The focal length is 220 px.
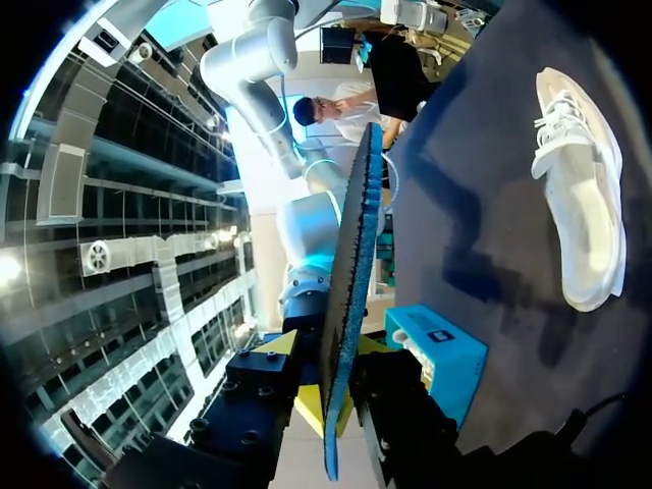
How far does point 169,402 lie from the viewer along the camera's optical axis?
3229mm

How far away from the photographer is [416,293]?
735 millimetres

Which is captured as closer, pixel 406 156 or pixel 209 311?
pixel 406 156

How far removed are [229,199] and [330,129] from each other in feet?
19.663

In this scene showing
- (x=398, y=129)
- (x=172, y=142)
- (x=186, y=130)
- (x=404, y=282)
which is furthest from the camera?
(x=186, y=130)

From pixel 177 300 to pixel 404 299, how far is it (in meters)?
5.148

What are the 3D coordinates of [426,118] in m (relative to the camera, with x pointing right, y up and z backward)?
(0.313, 0.401, -0.518)

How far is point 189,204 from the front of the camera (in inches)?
206.47

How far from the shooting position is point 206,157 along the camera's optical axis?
5487 mm

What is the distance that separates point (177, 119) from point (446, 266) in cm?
654.0

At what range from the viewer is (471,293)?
0.406 m

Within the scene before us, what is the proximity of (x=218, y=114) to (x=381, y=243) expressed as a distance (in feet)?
21.877

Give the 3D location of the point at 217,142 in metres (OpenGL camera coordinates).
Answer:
(-3.532, 3.550, -5.873)

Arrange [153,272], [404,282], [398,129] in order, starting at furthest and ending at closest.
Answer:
[153,272] > [398,129] > [404,282]

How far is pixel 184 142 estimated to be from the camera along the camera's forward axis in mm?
4475

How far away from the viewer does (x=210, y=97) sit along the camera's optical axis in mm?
4682

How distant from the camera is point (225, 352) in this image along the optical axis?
603.6 cm

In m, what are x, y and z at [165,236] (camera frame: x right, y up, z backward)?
(-3.744, 0.293, -4.083)

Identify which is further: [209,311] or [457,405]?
[209,311]

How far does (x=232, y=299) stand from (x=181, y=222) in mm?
2937

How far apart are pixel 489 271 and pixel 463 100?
1.272 feet

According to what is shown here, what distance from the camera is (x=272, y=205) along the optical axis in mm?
2116

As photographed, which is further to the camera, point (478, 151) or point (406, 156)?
point (406, 156)
